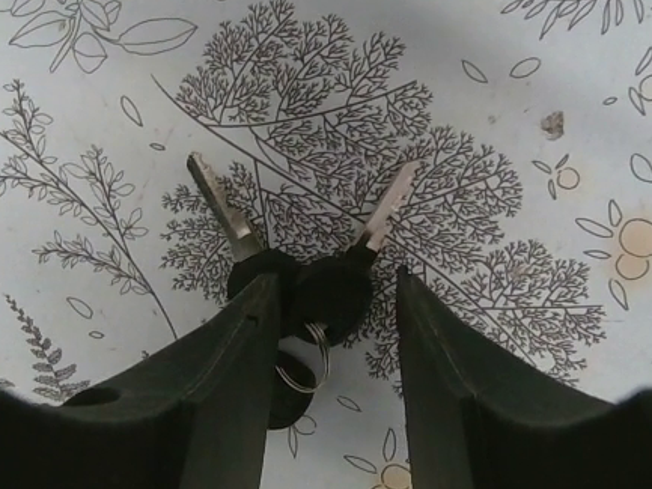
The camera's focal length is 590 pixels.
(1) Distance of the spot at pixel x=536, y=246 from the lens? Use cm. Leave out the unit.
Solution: 15.1
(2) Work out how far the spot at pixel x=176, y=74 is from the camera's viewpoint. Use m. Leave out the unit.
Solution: 0.150
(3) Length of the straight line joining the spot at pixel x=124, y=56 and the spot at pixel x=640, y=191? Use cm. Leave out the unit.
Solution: 13.5
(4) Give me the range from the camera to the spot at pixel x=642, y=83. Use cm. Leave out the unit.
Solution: 13.7
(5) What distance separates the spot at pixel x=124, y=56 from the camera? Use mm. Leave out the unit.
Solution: 150
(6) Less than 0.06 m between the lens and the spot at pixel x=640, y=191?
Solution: No.
